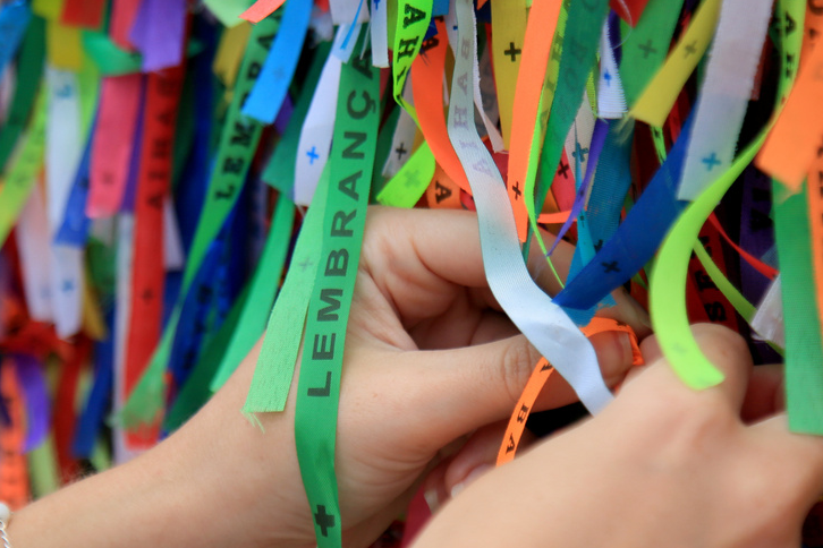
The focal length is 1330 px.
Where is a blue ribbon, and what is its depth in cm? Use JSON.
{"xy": [631, 234], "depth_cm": 24.5}
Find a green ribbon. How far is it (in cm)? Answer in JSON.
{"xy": [334, 299], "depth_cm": 27.8}
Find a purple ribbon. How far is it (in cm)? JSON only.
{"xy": [163, 3], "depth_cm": 34.1}
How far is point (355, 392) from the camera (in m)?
0.27
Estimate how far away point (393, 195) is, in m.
0.29
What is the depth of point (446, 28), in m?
0.28
